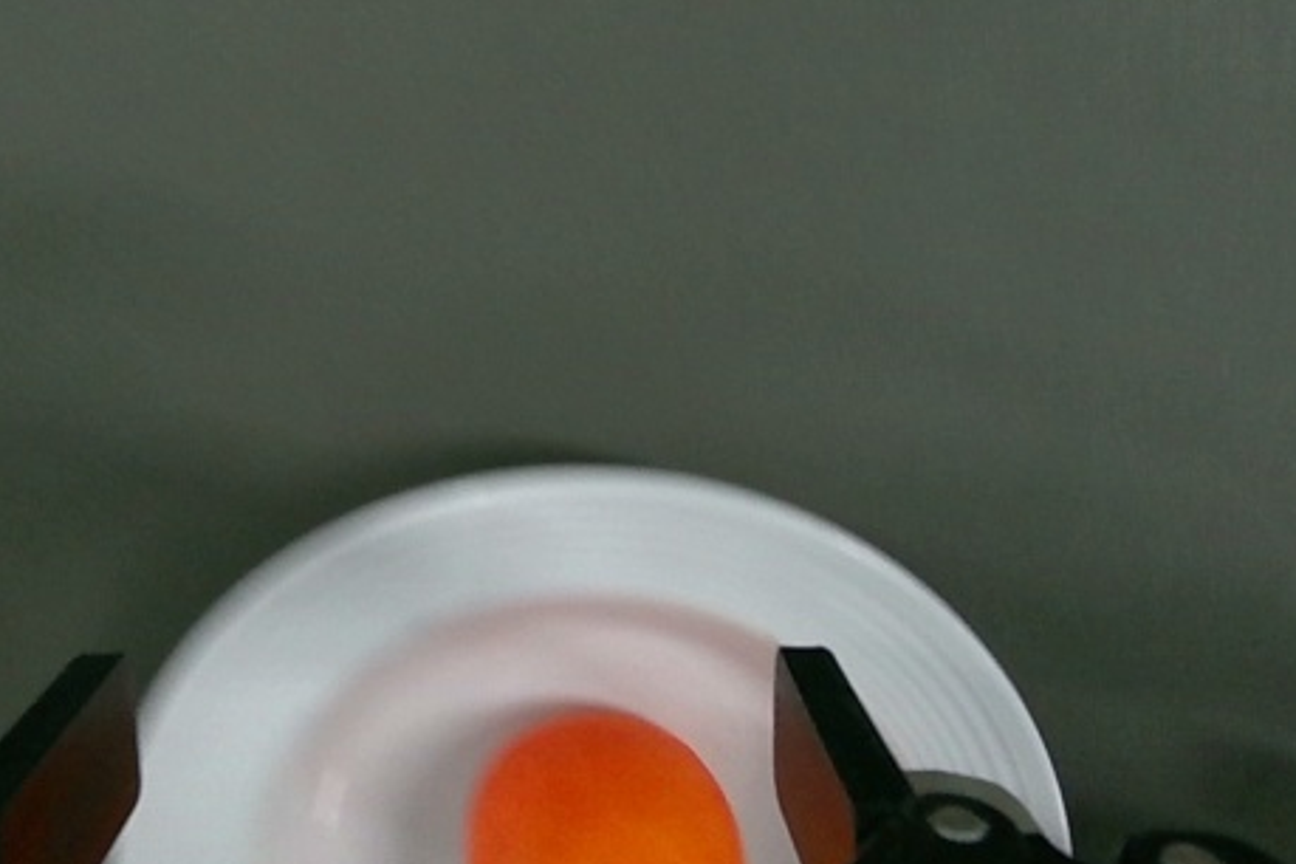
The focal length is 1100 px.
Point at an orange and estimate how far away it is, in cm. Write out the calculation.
Location: (605, 834)
Endpoints: (470, 841), (738, 841)
Span in pixels = 738 - 470 = 268 px
True span ≈ 6.1 cm
Depth = focal length * true span / span in pixels = 1100 * 6.1 / 268 = 25.0 cm
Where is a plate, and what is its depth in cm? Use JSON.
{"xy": [323, 721], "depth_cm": 25.7}
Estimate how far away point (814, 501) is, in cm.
26.6
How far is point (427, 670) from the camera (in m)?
0.26
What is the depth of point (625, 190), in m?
0.25
